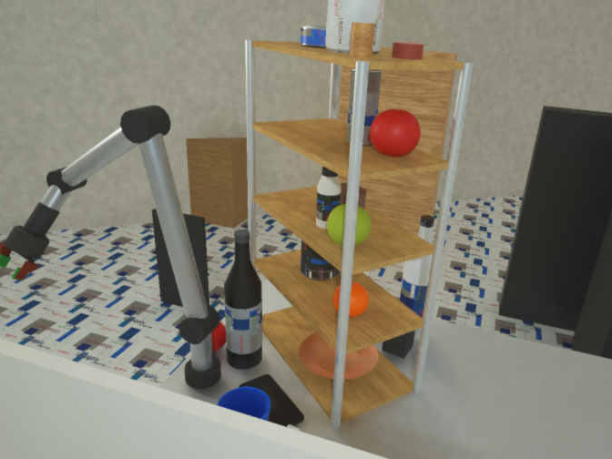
shallower of the bottle seen at <327, 196> and the cylinder seen at <407, 50>: cylinder
pixel <403, 61> vs pixel <566, 127> nearer: pixel <403, 61>
depth to pixel <370, 373> (m): 1.021
nearer of pixel <601, 215> and pixel <218, 343>: pixel <218, 343>
